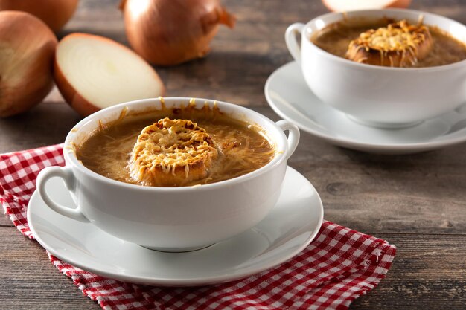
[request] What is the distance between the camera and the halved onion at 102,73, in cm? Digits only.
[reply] 80.4
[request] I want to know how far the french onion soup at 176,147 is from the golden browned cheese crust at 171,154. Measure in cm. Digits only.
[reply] 0.8
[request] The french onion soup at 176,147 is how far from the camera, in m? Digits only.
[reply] 0.584
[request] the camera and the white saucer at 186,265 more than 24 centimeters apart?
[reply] Yes.
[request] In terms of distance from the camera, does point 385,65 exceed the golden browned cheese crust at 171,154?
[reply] Yes.
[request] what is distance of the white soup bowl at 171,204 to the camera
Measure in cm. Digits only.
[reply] 53.9
